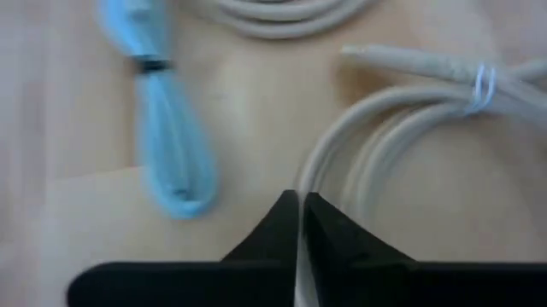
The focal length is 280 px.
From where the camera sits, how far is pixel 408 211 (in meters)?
0.117

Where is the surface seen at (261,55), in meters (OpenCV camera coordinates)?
(-0.006, -0.046, 0.126)

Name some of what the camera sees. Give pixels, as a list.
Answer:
- pale blue bundled cable (167, 141)

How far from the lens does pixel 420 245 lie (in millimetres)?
115

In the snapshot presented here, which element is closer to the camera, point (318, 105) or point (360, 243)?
point (360, 243)

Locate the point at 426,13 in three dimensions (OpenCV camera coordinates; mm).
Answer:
(76, -72, 137)

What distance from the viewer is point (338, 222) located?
7.8 centimetres

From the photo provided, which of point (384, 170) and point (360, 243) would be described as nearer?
point (360, 243)

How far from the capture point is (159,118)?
0.107 metres

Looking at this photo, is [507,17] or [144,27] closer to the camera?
[144,27]

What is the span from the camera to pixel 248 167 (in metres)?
0.116

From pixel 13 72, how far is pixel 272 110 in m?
0.111

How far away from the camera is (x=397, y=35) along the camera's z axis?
0.133 meters

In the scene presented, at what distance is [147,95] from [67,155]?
43 mm

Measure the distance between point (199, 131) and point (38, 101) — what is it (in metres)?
0.070

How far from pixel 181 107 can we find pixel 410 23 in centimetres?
11.7

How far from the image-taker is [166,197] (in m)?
0.106

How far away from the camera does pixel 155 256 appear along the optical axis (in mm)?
107
